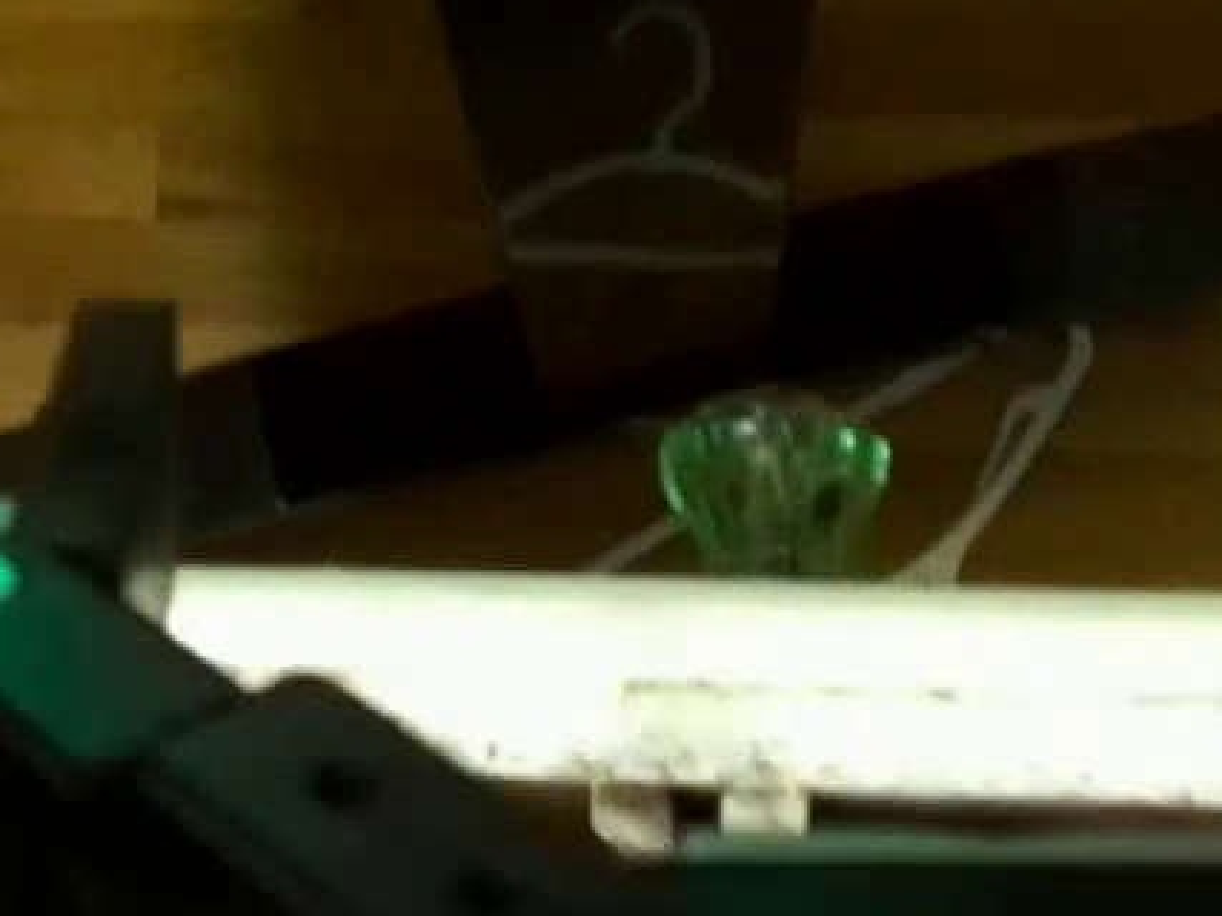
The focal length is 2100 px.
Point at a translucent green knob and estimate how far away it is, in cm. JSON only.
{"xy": [771, 462], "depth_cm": 27.2}
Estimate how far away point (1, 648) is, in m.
0.11
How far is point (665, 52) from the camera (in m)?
0.56
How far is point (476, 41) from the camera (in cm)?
53.8
